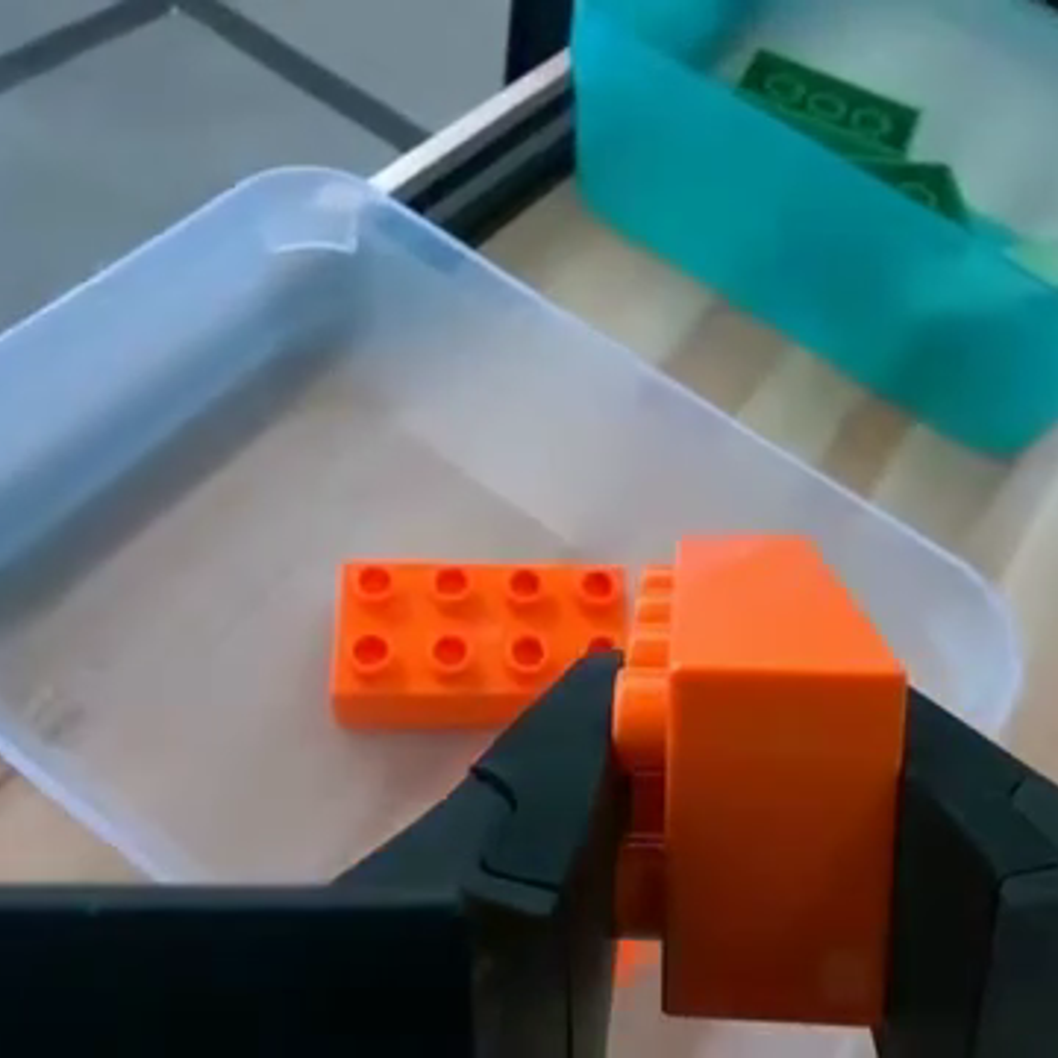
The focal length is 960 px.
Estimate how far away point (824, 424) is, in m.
0.282
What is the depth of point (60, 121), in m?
1.435
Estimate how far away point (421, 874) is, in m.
0.060
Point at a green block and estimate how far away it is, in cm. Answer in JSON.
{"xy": [806, 92], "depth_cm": 33.7}
